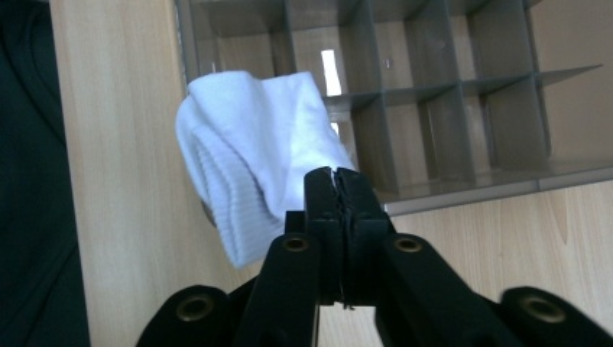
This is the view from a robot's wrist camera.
How far from the point at (52, 132) is the point at (184, 166) in mm? No need to be exact.
153
Of the point at (184, 166) and the point at (52, 132), which sits deeper in the scene?
point at (52, 132)
Could you tell me how far apart the point at (81, 84) and the point at (323, 26) really are in mm? No need to be exact.
202
Can you estimate how far the point at (461, 15) is from the point at (349, 100) in mm? No need to be exact.
153
How far is the point at (81, 84) from where the picture was taken in mm? No need to be exact.
248
the point at (461, 15) or the point at (349, 100) nearer to camera
point at (349, 100)
